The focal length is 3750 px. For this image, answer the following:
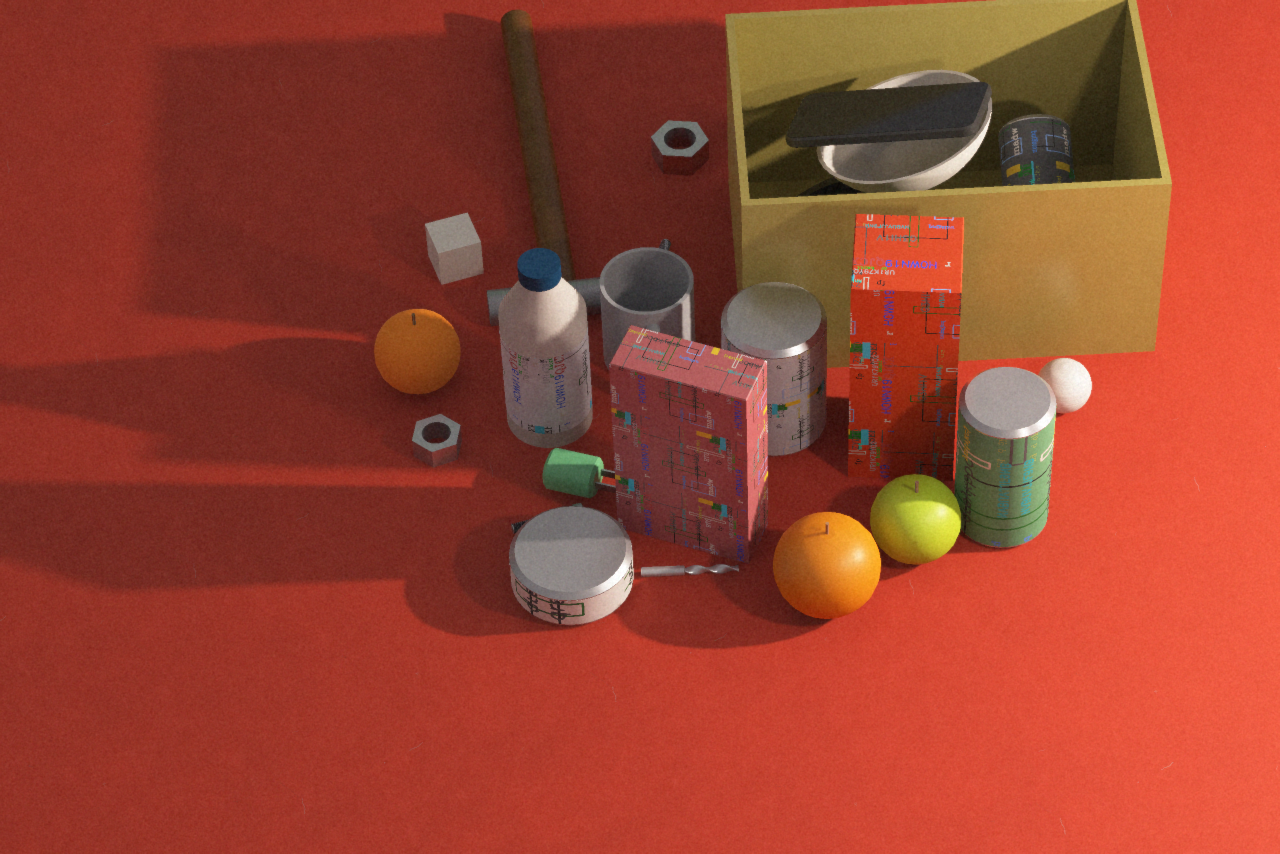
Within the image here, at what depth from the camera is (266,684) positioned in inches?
100.53

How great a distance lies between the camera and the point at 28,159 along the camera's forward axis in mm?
2908

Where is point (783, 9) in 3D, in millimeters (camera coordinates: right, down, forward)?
(115, -334, 2998)

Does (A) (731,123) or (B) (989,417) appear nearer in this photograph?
(B) (989,417)

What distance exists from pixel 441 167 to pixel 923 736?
0.65m

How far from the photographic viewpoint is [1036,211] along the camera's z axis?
8.609 ft

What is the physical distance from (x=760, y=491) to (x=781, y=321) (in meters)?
0.12

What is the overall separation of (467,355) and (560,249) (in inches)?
4.34

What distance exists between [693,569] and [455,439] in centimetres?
20.4

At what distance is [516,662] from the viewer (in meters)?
2.56

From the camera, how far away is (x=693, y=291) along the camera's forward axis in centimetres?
269.5

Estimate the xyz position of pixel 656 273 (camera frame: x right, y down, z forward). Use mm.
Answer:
(12, -112, 2730)

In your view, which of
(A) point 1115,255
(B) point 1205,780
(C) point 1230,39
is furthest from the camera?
(C) point 1230,39

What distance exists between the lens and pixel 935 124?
8.740 ft

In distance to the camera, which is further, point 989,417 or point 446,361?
point 446,361

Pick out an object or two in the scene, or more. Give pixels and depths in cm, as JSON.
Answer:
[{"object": "mug", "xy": [646, 296], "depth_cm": 274.9}, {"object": "box", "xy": [904, 345], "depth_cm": 255.7}]

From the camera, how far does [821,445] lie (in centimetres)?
268.4

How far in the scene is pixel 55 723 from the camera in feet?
8.32
